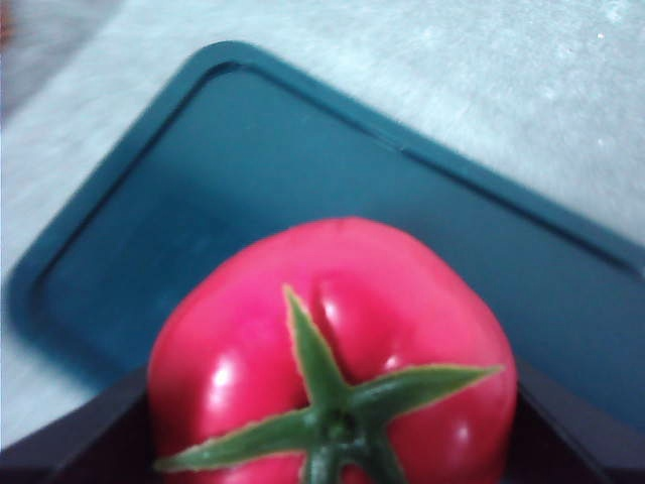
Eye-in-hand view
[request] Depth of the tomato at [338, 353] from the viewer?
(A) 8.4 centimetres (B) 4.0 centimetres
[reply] (A)
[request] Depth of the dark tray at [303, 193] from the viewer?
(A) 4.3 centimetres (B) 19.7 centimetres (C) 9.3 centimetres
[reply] (B)
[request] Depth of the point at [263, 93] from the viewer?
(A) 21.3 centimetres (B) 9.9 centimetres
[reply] (A)
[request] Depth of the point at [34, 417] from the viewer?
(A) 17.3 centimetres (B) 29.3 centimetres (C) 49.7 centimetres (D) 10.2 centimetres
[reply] (A)
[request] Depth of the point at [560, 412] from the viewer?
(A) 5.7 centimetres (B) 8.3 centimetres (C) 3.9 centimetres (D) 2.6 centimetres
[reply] (B)
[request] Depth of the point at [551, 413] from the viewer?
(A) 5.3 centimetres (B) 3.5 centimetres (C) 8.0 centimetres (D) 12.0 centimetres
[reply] (C)
